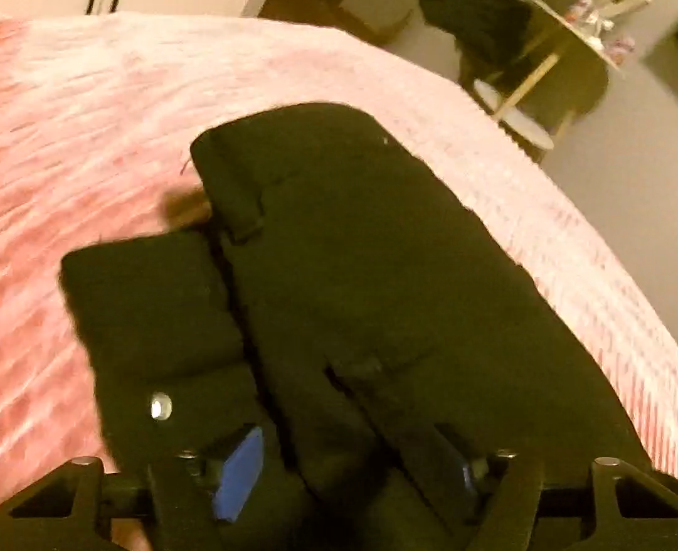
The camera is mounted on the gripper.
Measured from the camera, the spot at pixel (668, 36) is 1280mm away.
Checking the spot at pixel (607, 206) against the spot at pixel (186, 105), the farther from the camera turns out to be the spot at pixel (607, 206).
The z-distance from the camera to the spot at pixel (15, 109) is 229mm.
